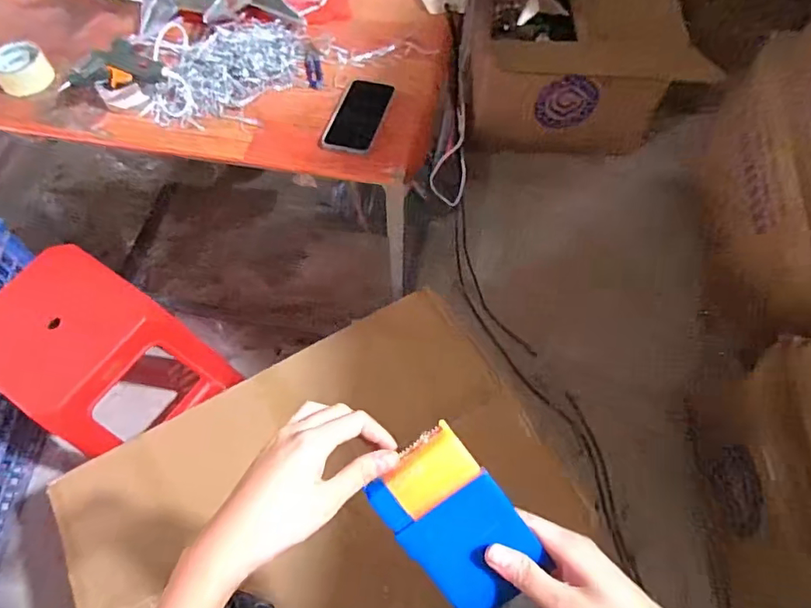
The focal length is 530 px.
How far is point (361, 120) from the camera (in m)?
0.828
